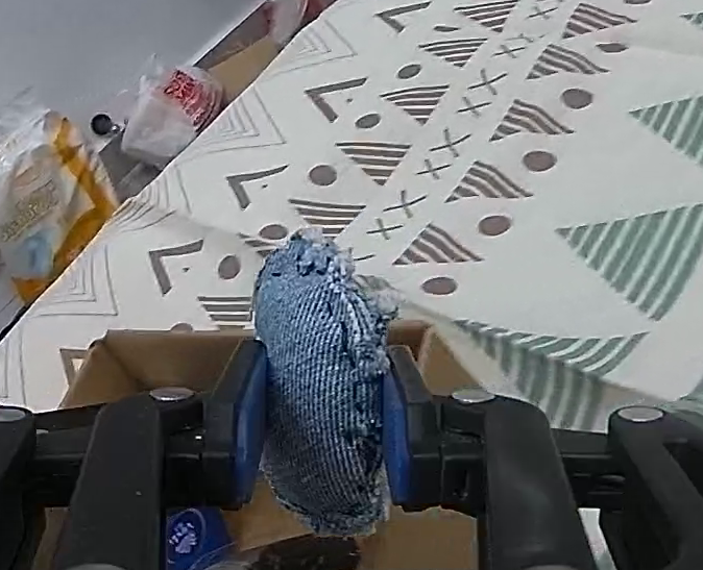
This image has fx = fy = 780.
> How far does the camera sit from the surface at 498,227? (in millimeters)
375 millimeters
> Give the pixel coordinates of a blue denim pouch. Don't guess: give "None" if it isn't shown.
322,383
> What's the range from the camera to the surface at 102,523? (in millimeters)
68 millimeters
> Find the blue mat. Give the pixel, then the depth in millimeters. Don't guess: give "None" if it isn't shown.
None
